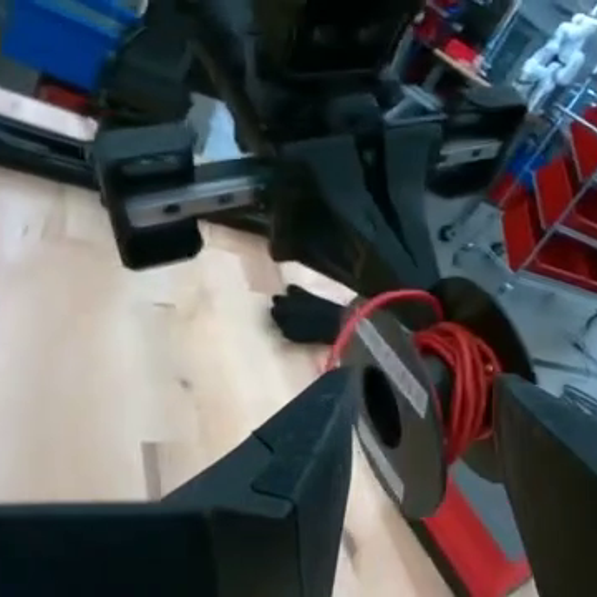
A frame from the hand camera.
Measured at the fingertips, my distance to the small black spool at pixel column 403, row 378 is 4.1 centimeters.
